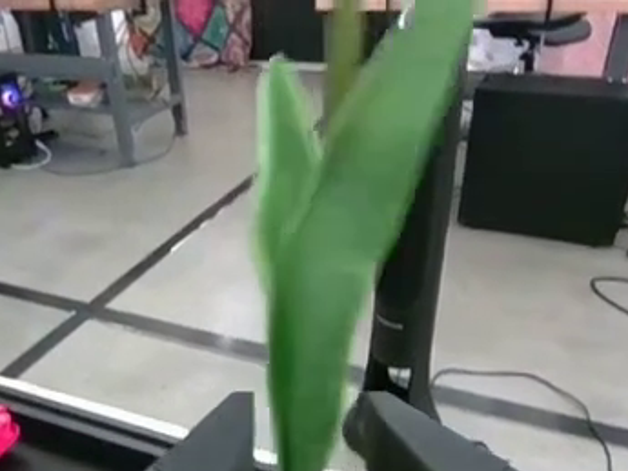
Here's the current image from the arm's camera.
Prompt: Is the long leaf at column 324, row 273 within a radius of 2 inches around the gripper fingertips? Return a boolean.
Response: True

